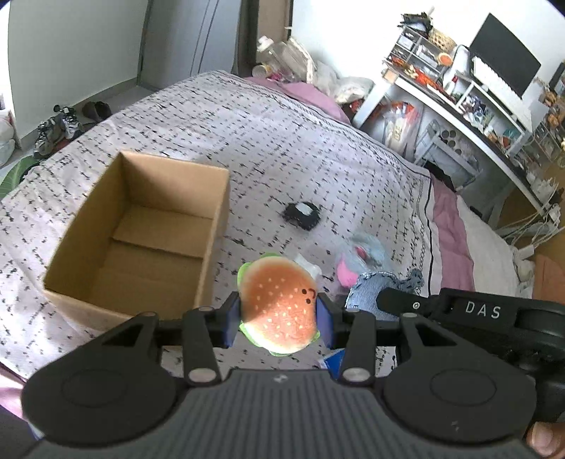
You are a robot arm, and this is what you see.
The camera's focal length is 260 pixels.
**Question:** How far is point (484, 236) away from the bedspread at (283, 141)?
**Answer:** About 69.2 centimeters

